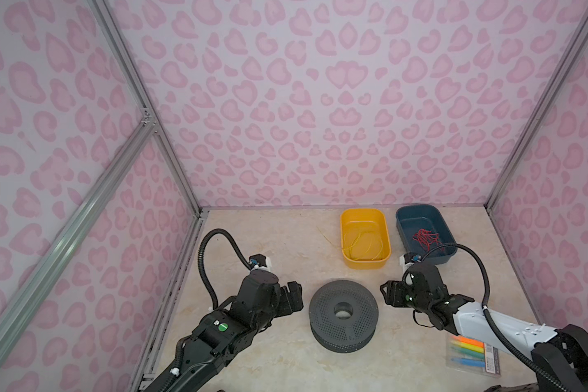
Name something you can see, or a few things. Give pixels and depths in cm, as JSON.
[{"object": "dark grey cable spool", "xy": [334, 334], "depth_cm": 83.4}, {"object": "yellow thin cable", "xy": [358, 257], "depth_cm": 101.0}, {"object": "yellow plastic tray", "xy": [365, 239], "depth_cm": 108.6}, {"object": "red thin cable", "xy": [427, 239], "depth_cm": 110.0}, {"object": "diagonal aluminium frame bar", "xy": [21, 311], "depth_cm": 52.8}, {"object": "teal plastic tray", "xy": [422, 230], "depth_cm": 109.1}]
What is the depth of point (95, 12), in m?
0.73
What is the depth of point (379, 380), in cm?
82.4
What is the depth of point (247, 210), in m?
1.24
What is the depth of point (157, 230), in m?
1.02
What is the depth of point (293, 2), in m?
0.76
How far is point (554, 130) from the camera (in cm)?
92.0
